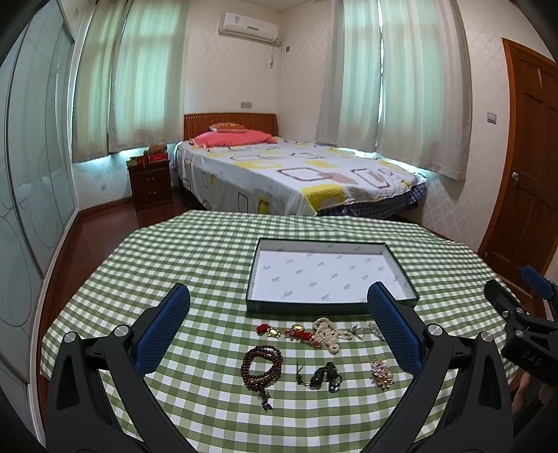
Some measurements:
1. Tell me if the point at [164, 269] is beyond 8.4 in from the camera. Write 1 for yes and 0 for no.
1
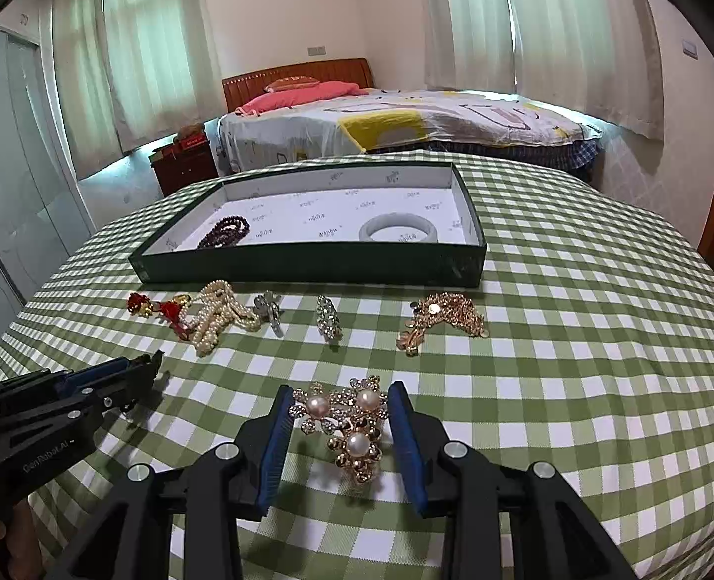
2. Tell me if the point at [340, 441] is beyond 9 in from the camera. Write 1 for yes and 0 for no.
0
